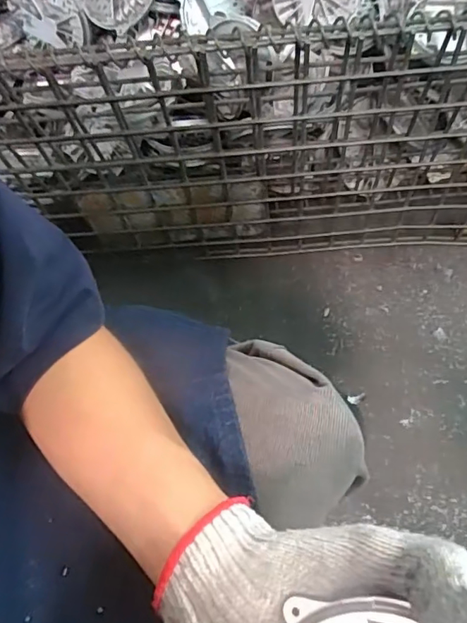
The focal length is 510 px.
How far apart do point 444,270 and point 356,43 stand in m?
0.51

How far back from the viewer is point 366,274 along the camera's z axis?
2.900ft

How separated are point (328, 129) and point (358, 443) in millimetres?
488

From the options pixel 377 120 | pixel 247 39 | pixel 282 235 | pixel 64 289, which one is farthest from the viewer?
pixel 282 235

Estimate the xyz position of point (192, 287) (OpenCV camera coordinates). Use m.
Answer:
(-0.067, -0.043, 0.864)

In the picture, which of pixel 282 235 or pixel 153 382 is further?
pixel 282 235

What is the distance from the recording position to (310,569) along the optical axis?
0.23 metres

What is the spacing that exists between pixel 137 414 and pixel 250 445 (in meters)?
0.07

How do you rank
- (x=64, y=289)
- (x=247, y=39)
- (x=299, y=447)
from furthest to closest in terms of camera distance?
1. (x=247, y=39)
2. (x=64, y=289)
3. (x=299, y=447)

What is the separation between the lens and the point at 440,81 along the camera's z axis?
0.53 meters

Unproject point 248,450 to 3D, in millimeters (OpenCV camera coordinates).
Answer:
(10, 85, 326)

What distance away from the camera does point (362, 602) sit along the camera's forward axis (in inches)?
8.28

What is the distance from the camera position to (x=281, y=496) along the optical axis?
0.32 meters

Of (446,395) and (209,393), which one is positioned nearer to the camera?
(209,393)

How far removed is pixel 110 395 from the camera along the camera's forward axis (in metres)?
0.33

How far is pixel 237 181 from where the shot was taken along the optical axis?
0.64 meters

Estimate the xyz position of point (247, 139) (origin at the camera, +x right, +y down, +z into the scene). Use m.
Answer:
(0.019, -0.226, 0.653)

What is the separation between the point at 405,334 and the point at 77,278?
62.0 centimetres

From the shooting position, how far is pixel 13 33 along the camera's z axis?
0.73 meters

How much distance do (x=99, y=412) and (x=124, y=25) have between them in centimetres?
52.0

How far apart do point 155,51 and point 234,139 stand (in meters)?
0.19

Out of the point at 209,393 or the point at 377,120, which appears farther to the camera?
the point at 377,120

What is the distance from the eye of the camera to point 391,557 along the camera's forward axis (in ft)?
0.71
